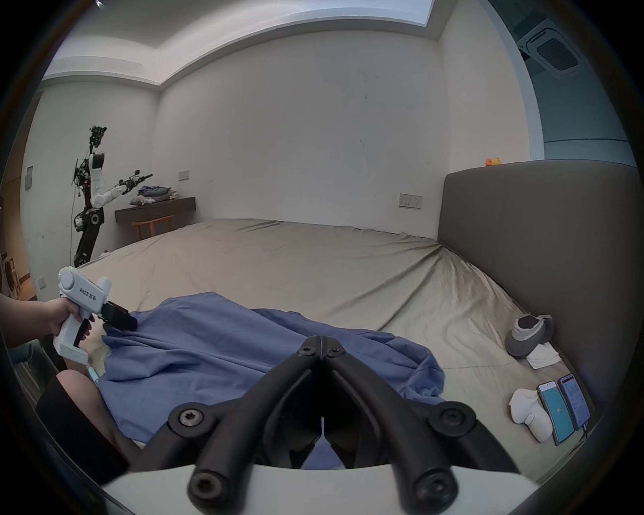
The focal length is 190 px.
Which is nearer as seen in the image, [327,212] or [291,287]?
[291,287]

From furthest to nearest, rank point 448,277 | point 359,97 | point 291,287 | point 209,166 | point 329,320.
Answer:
point 209,166 > point 359,97 > point 448,277 > point 291,287 > point 329,320

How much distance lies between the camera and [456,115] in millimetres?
865

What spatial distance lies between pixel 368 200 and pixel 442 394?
50.88 inches

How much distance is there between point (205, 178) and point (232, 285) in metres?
1.575

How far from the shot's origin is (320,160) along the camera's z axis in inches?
51.08

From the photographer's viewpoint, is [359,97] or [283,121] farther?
[283,121]

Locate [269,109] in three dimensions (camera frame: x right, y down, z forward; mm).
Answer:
(-433, -1214, 1212)

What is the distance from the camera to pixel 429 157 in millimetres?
1114

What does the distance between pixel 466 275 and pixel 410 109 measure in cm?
122.2

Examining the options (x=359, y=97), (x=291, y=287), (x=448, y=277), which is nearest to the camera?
(x=291, y=287)

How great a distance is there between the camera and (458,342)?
0.313 metres

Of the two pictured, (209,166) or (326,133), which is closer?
(326,133)

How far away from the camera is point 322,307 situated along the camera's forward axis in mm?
451

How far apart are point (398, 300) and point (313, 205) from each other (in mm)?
1109

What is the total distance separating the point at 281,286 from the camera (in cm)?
53.8

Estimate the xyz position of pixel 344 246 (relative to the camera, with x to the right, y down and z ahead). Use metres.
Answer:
(0.111, -0.054, 0.933)

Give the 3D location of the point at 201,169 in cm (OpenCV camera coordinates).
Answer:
(-118.8, -86.7, 150.3)

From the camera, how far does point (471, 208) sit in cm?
77.4

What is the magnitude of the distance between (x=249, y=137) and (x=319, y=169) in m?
0.694

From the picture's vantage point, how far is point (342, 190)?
1.340 metres

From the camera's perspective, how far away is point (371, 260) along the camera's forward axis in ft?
2.518

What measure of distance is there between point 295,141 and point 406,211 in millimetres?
985
